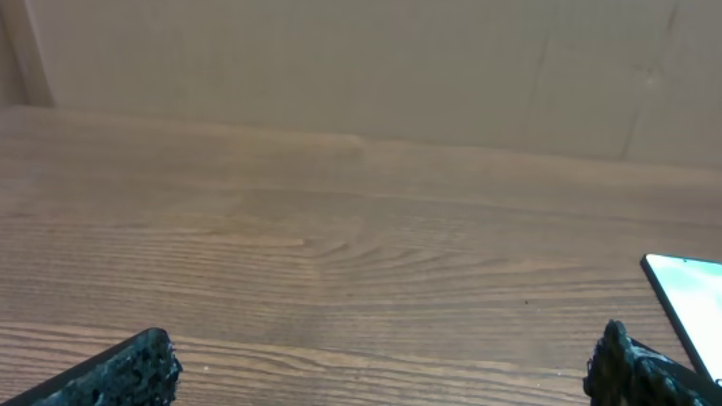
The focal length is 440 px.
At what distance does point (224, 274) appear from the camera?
0.371m

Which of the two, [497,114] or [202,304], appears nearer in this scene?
[202,304]

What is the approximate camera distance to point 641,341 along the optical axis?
0.317m

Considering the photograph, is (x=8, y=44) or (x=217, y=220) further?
(x=8, y=44)

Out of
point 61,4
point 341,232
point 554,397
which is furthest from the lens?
point 61,4

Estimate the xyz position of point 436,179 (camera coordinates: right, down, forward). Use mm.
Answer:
(91, -28, 525)

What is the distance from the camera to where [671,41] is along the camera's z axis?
52.2cm

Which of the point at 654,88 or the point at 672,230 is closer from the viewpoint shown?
the point at 672,230

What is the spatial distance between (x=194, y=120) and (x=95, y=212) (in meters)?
0.248

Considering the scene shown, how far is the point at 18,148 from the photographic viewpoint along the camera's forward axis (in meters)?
0.560

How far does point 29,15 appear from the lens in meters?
0.612

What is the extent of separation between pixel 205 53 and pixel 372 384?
1.646 feet

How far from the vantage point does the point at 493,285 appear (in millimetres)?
366

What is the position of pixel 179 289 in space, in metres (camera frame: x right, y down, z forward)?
(-0.141, 0.068, 0.355)

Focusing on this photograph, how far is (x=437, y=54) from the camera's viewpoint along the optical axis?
0.567 metres

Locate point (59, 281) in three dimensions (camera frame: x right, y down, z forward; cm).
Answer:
(-23.6, 6.2, 36.0)

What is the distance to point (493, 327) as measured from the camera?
12.91 inches

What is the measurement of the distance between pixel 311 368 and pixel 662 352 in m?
0.255

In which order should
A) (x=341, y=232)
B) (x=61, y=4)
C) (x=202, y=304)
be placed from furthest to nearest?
(x=61, y=4) > (x=341, y=232) > (x=202, y=304)

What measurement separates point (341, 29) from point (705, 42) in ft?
1.509

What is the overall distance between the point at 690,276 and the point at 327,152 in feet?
1.361

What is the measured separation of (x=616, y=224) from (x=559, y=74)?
0.723 feet

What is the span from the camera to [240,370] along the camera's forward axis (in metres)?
0.293
